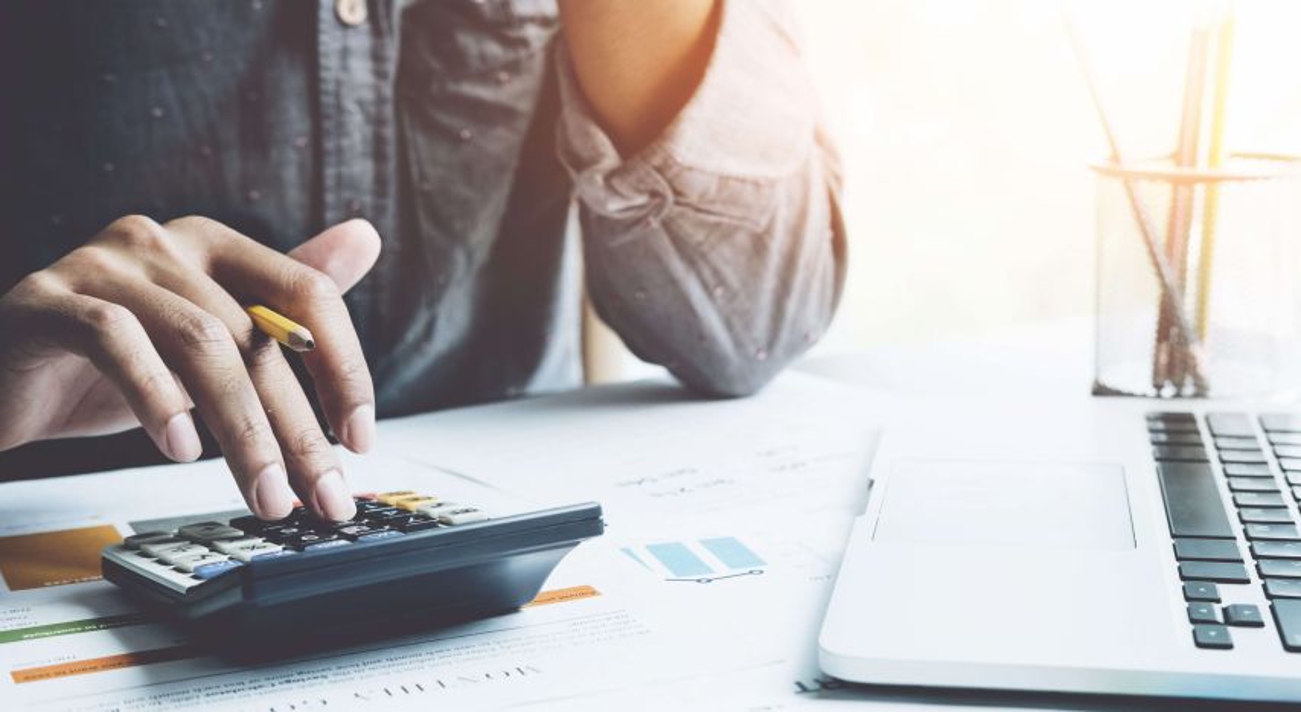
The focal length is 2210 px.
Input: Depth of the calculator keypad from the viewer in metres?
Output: It's roughly 0.675 m from the lens.
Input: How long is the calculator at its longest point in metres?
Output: Somewhere around 0.145 m.
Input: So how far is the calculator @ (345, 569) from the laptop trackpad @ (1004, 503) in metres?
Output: approx 0.239 m
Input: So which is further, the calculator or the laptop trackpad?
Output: The more distant is the laptop trackpad.
